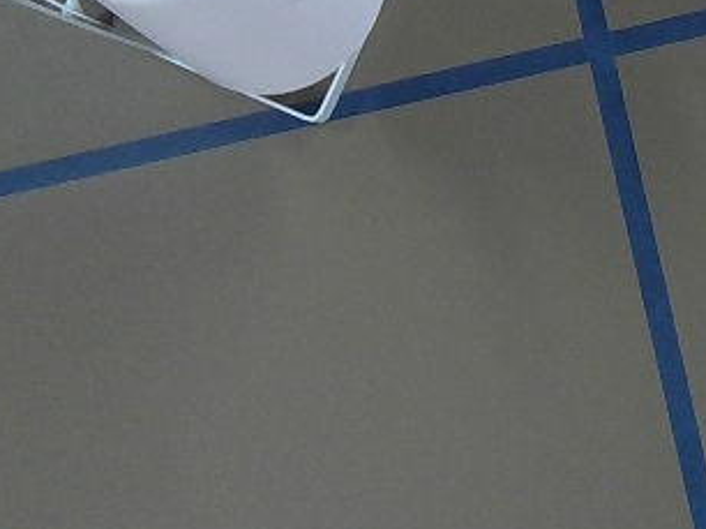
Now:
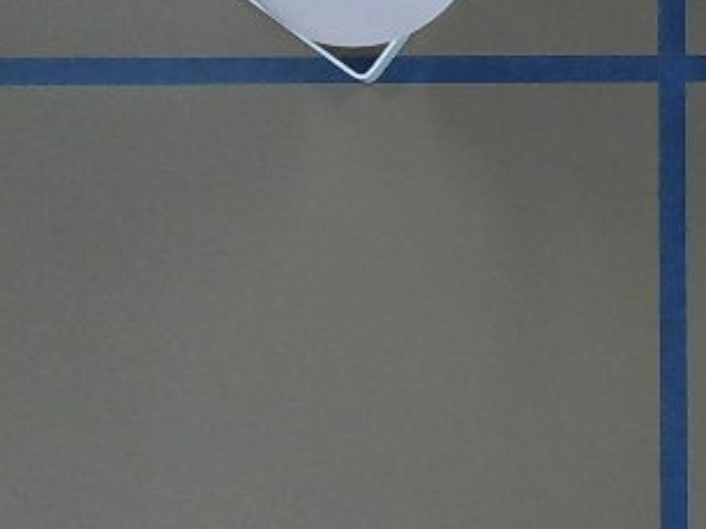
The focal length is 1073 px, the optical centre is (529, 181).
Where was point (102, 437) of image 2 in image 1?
[150, 504]
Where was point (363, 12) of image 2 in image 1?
[287, 57]
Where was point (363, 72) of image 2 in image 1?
[314, 114]
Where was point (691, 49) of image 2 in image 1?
[612, 26]
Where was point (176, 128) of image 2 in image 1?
[155, 204]
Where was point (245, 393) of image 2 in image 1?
[272, 434]
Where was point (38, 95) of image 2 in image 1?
[22, 202]
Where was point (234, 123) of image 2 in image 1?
[207, 188]
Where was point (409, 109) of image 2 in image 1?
[365, 139]
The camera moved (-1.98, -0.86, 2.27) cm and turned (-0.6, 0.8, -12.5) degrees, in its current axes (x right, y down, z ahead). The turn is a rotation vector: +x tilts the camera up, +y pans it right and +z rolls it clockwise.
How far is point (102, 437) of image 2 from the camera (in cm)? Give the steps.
Match in image 1: (150, 504)
Lens distortion: small
Corrected for the turn = (150, 504) rotated by (0.6, -0.8, 12.5) degrees = (74, 402)
Parallax in y = 402 - 437 = -35 px
Pixels from centre = 402 - 181 = 221 px
Depth = (focal length * move down - pixels from centre * move ahead) / parallax = (1073 * (-0.86) - 221 * 2.27) / (-35) = (-922.78 - 501.67) / (-35) = -1424.45 / (-35) = 40.7 cm
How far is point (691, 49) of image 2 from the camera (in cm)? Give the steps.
Match in image 1: (612, 26)
Lens distortion: small
Corrected for the turn = (612, 26) rotated by (0.6, -0.8, 12.5) degrees = (630, 35)
Parallax in x = 630 - 691 = -61 px
Pixels from centre = 630 - 529 = 101 px
Depth = (focal length * move right - pixels from centre * move ahead) / parallax = (1073 * (-1.98) - 101 * 2.27) / (-61) = (-2124.54 - 229.27) / (-61) = -2353.81 / (-61) = 38.6 cm
